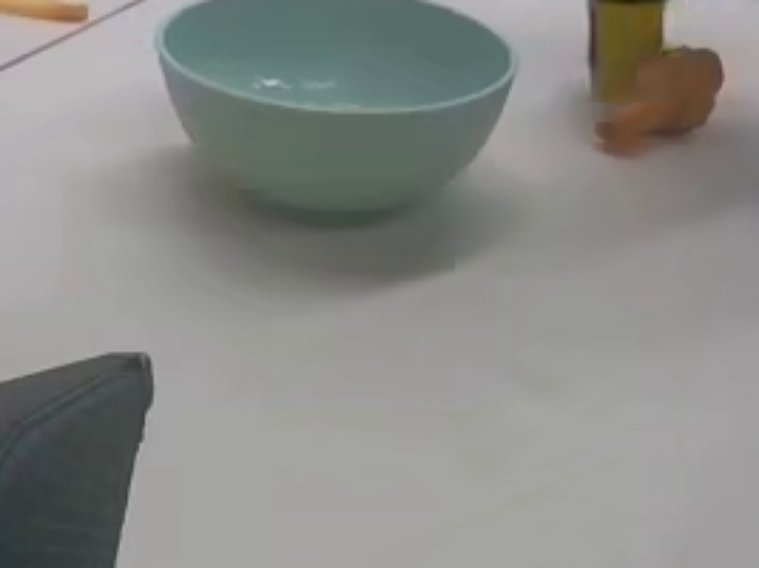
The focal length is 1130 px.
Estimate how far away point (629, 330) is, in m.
0.373
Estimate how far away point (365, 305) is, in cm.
36.6
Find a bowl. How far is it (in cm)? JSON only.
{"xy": [299, 123], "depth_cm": 34.9}
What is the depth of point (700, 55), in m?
0.476
